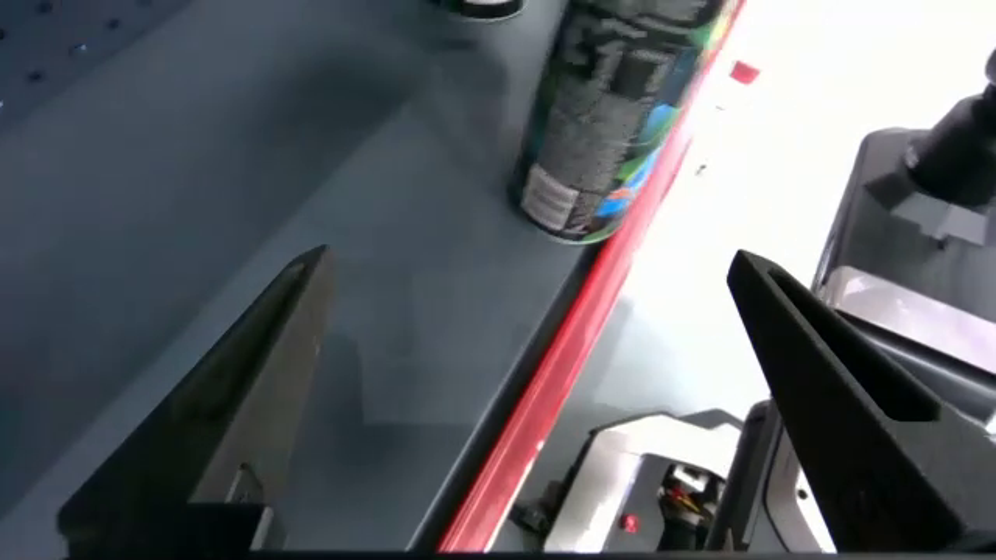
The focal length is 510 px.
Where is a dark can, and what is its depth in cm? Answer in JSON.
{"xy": [631, 45], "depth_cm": 17.0}
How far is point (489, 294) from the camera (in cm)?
24.9
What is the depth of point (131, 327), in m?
0.223
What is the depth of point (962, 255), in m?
0.457
